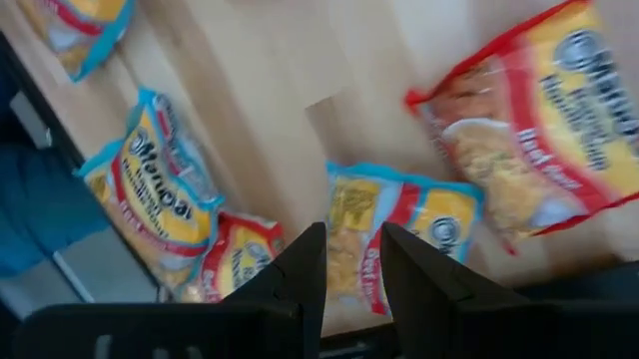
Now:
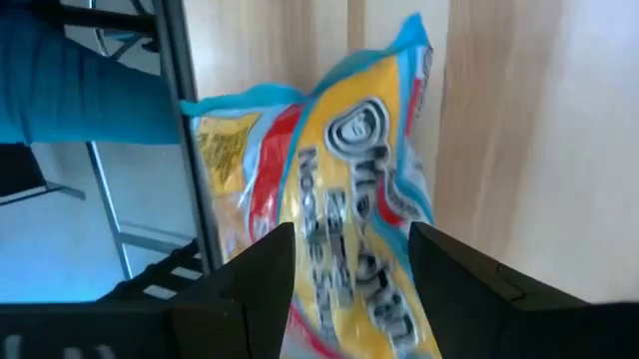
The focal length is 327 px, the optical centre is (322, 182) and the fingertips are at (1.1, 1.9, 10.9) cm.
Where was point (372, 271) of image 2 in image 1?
[171, 199]
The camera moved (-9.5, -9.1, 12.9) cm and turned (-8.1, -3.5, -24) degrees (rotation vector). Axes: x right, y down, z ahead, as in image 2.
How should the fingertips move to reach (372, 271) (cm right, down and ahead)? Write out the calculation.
Same point in image 1: (171, 199)
Lens distortion: small
Without the rotation = (171, 199) rotated by (8.1, 3.5, 24) degrees = (207, 96)
Parallax in y = 96 - 271 = -175 px
Pixels from centre = 96 - 182 = -86 px
Depth = (focal length * move down - pixels from centre * move ahead) / parallax = (327 * (-9.1) - (-86) * 12.9) / (-175) = (-2975.7 - (-1109.4)) / (-175) = -1866.3 / (-175) = 10.7 cm
Right of the camera = (x - centre x) * depth / focal length = (372 - 322) * 10.7 / 327 = 1.6 cm
Down from the camera = (y - centre y) * depth / focal length = (271 - 182) * 10.7 / 327 = 2.9 cm
From the fingertips = (right, down, depth) - fingertips = (1.6, 2.9, 10.7) - (1.1, 1.9, 10.9) = (0.5, 1.0, -0.2) cm
Would closing now pinch that exact spot? yes
